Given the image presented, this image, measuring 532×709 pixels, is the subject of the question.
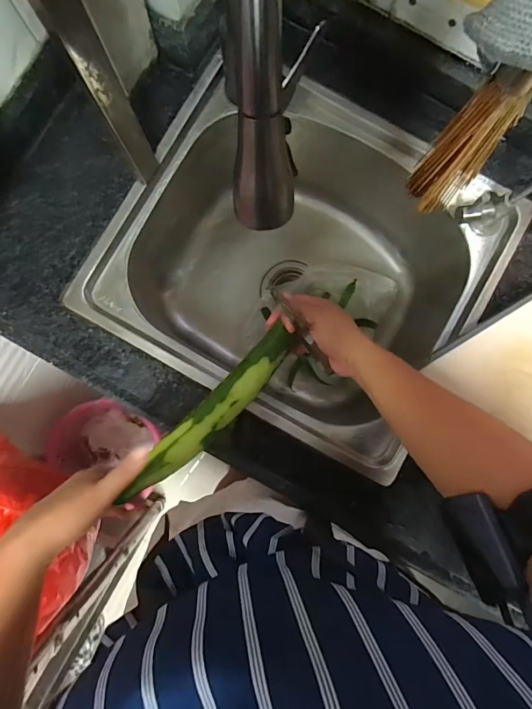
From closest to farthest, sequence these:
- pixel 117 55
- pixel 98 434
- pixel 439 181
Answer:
pixel 439 181, pixel 117 55, pixel 98 434

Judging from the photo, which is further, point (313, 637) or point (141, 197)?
point (141, 197)

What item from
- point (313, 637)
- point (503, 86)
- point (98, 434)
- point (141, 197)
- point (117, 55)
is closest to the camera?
point (503, 86)

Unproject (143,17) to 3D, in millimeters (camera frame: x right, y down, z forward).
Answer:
(-136, -372, 436)

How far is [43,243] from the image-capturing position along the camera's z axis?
19.04 inches

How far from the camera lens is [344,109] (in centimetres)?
51.5

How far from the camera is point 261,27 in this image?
205 millimetres

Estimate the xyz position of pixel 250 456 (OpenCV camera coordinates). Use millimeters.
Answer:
(-19, 125, 479)

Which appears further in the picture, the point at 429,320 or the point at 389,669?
the point at 429,320

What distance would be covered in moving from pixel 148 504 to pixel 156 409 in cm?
82.8

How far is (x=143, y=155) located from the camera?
445 mm

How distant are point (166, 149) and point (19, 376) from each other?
54.8 centimetres

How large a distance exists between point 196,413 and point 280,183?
248 mm

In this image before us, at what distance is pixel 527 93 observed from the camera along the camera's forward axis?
0.268 meters

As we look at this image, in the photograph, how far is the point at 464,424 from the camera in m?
0.351

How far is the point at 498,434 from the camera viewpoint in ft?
1.083

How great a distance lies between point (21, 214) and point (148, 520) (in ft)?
2.812

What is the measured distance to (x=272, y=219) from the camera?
1.046ft

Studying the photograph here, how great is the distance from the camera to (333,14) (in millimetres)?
473

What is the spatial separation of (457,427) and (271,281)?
0.423 m

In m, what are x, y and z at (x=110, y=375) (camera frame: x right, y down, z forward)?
(-0.187, 0.025, 0.475)

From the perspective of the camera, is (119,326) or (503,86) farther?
(119,326)

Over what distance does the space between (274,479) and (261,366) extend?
5.42 inches
